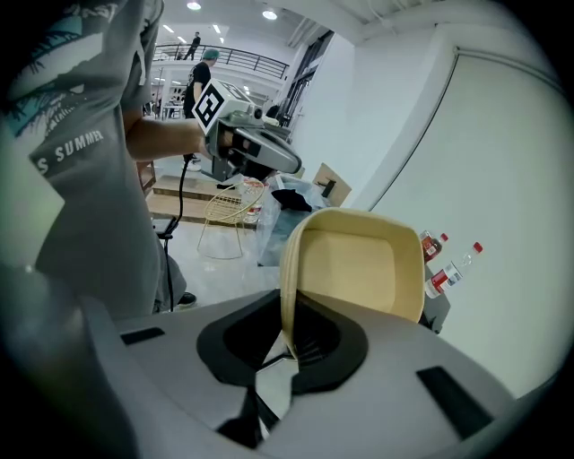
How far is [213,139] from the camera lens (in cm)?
17.2

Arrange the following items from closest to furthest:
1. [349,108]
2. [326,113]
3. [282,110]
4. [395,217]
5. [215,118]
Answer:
[215,118], [395,217], [349,108], [326,113], [282,110]

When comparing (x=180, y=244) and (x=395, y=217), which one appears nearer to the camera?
(x=395, y=217)

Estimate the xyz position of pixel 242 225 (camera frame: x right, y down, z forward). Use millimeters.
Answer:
(-548, -37, 1579)

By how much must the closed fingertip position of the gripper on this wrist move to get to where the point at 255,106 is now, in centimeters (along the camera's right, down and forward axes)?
(-4.8, -25.8, 7.2)

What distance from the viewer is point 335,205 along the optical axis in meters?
1.141

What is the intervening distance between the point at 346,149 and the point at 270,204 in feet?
2.803

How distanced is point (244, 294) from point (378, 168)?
144.9cm

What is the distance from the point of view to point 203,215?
141.5cm

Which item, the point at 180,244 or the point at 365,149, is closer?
the point at 365,149

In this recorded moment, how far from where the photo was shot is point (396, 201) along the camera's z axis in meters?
0.838

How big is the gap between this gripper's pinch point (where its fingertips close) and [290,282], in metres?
0.019

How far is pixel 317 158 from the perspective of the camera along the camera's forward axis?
149.1 cm

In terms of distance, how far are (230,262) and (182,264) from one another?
0.467 meters

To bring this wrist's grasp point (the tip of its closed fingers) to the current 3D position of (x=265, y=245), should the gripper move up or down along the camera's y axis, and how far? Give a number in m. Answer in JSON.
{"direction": "down", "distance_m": 0.091}

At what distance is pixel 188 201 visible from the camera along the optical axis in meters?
1.464

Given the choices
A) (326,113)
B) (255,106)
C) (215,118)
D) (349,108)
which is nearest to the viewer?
(215,118)

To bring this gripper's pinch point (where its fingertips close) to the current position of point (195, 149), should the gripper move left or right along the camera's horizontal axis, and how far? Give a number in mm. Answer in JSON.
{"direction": "left", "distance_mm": 183}

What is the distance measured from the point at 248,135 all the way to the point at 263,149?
0.030 metres

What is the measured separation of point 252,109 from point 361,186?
960 millimetres

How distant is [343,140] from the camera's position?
1111 millimetres

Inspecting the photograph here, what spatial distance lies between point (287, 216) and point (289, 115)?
2.823m

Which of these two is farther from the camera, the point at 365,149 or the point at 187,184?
the point at 187,184

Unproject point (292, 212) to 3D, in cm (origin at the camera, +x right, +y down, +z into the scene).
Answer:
(3.1, -11.3, 91.6)

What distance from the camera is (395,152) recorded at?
711 millimetres

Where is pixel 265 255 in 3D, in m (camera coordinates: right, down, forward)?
(-0.214, 0.244, 1.225)

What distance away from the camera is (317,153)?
1.492 meters
